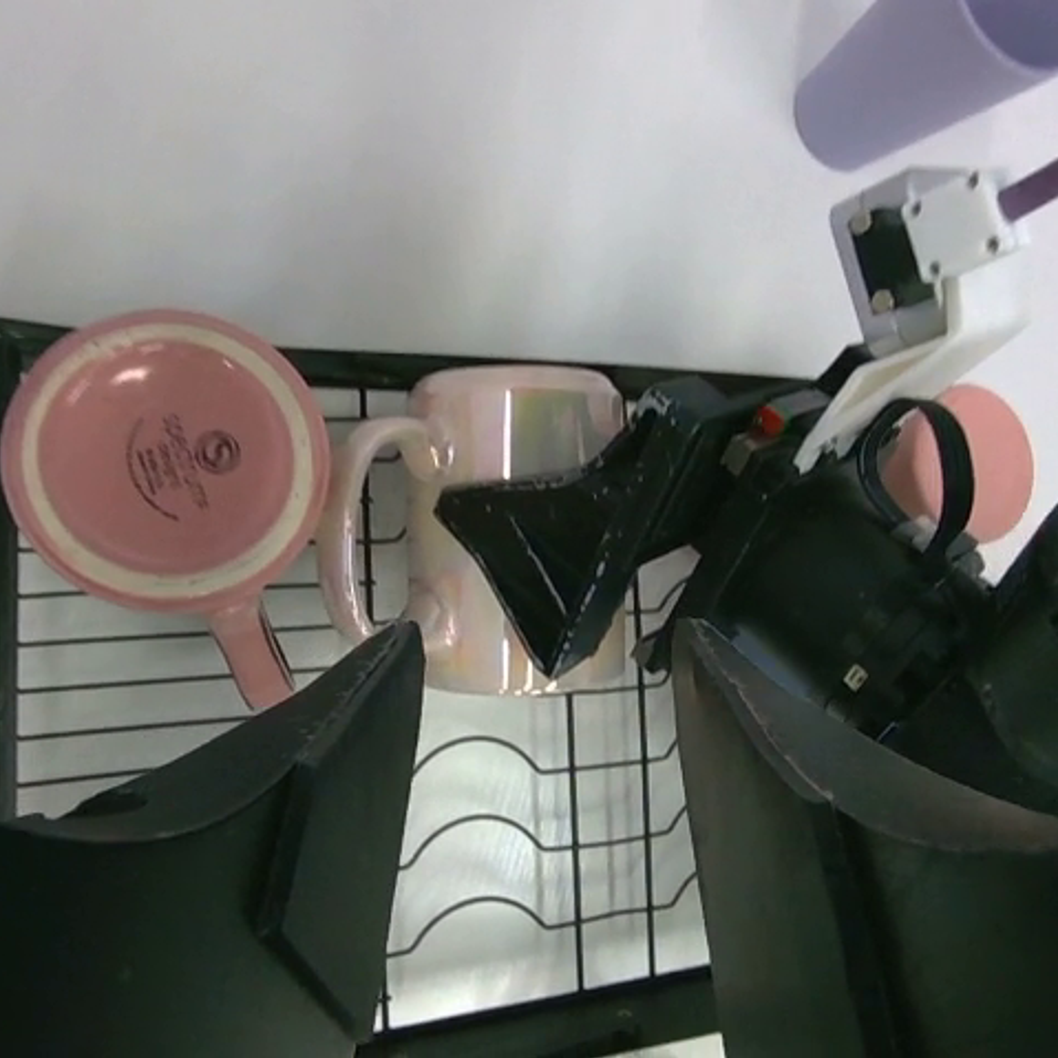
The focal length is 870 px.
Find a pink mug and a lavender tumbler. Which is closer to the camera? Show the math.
Pink mug: at (166, 453), depth ≈ 23.8 cm
Lavender tumbler: at (922, 65), depth ≈ 40.9 cm
Comparison: 23.8 < 40.9
Closer to the camera: pink mug
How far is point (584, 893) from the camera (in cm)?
40.0
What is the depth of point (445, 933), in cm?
37.8
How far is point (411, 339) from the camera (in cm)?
40.4
